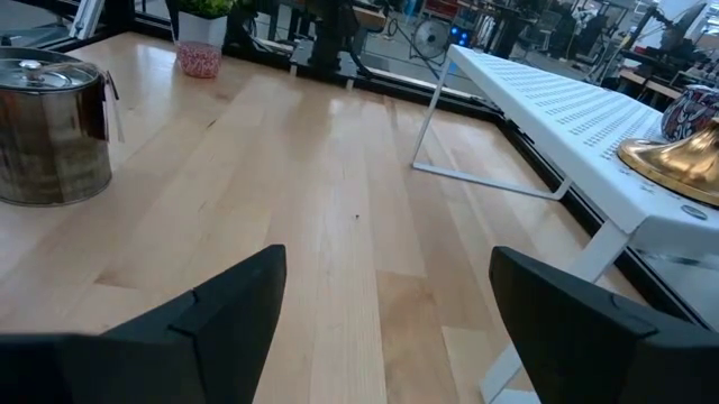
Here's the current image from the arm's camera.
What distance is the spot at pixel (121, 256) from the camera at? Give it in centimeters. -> About 24.4 cm.
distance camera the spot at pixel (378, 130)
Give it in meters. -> The depth is 0.545 m.
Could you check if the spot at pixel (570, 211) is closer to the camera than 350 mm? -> No
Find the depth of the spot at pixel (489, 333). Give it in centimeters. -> Depth: 27.3 cm.
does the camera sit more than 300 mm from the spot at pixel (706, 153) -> No
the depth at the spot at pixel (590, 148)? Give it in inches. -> 7.7 in from the camera.
